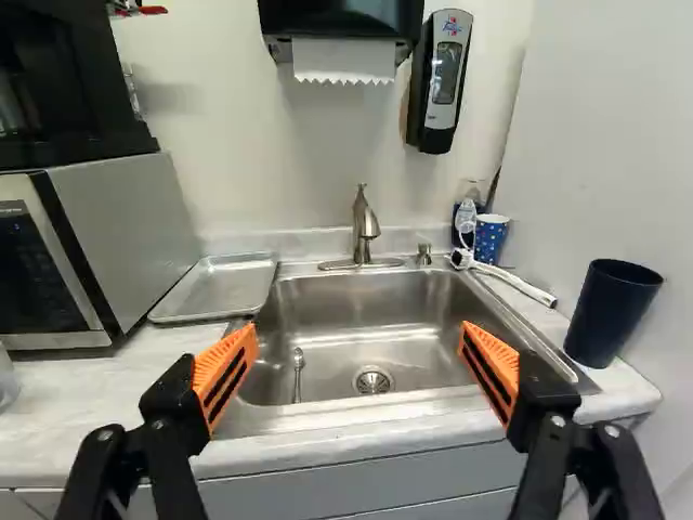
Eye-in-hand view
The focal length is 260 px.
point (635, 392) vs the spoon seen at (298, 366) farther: the spoon seen at (298, 366)
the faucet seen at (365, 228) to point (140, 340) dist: 497 millimeters
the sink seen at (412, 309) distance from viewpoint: 803 millimeters
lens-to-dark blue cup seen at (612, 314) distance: 378 millimeters
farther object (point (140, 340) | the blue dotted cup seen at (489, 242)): the blue dotted cup seen at (489, 242)
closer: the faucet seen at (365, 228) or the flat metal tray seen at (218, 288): the faucet
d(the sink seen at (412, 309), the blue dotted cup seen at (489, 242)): 295 millimeters
